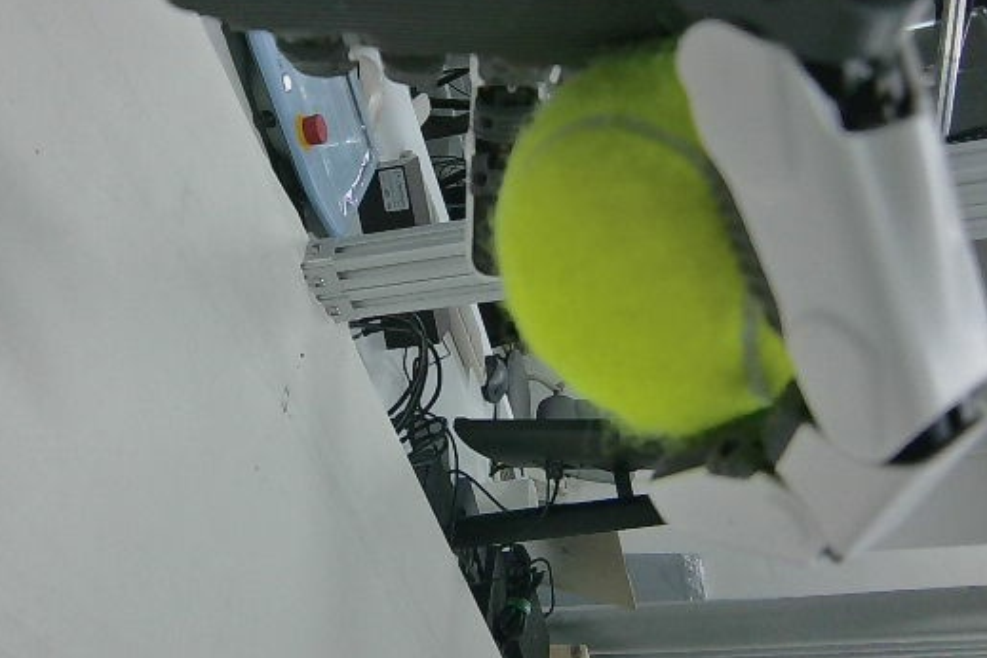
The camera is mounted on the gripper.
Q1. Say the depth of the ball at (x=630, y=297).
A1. 111 mm

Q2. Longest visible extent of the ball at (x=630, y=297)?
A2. 49 mm

